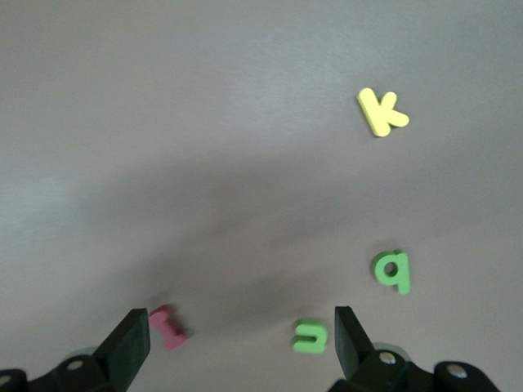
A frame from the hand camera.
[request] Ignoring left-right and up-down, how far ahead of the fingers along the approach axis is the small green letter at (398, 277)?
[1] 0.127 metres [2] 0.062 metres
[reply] [2]
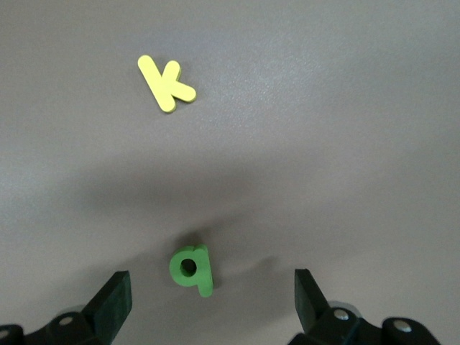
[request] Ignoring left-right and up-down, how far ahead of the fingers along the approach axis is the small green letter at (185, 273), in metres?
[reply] 0.010 metres
